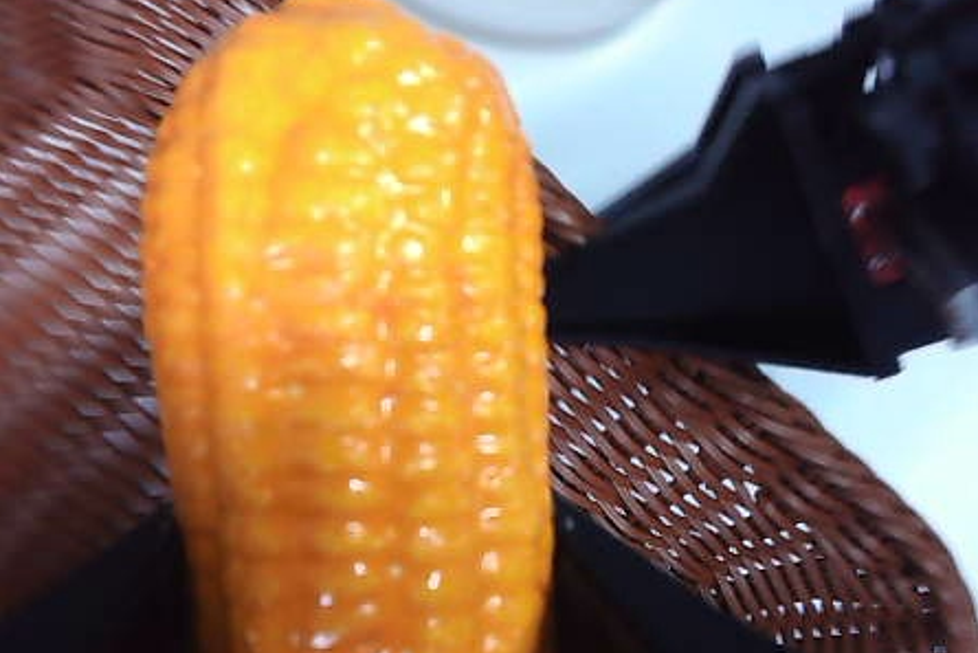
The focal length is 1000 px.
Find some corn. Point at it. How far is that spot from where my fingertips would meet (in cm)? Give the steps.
Where the fingertips would meet: at (365, 526), depth ≈ 13.3 cm
Corn: at (350, 434), depth ≈ 10.1 cm
Forward = object depth - fingertip depth = 10.1 - 13.3 = -3.2 cm
Right of the fingertips ≈ -0.1 cm
Down from the fingertips ≈ -1.6 cm
Distance = √(forward² + right² + down²) = √((-3.2)² + (-0.1)² + (-1.6)²) = 3.6 cm
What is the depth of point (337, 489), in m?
0.101
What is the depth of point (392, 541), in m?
0.102
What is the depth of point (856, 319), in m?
0.195
